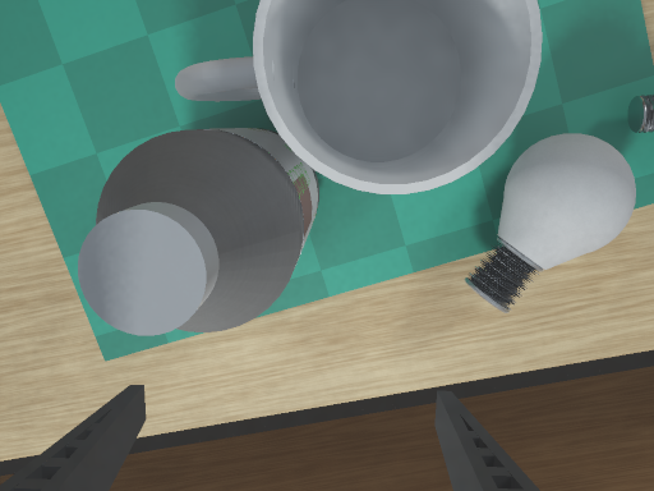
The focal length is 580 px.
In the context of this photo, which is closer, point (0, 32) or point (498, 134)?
point (498, 134)

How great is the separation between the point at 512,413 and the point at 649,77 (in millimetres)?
750

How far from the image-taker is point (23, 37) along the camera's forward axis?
28.2cm

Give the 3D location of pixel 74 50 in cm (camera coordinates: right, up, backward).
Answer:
(-12.2, 9.4, -28.2)

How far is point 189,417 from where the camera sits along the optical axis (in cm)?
32.1

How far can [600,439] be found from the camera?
0.813m

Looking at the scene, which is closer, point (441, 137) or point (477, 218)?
point (441, 137)

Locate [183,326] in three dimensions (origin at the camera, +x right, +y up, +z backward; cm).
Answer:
(-4.5, -2.5, -18.1)

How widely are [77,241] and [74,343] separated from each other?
57 millimetres

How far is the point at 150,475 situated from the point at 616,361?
80.2 cm

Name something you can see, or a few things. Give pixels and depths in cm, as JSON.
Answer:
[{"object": "mug", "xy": [385, 85], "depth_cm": 27.5}, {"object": "bottle", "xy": [175, 252], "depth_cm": 13.3}, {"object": "bulb", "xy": [555, 211], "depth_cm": 23.8}]

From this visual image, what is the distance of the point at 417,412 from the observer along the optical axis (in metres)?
0.989

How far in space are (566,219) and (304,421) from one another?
2.826ft

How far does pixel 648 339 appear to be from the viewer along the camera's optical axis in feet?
0.989

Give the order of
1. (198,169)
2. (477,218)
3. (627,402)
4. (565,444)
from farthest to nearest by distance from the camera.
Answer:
(627,402) → (565,444) → (477,218) → (198,169)

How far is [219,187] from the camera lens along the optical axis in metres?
0.160

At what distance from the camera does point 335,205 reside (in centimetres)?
29.2

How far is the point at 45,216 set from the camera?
0.302 meters
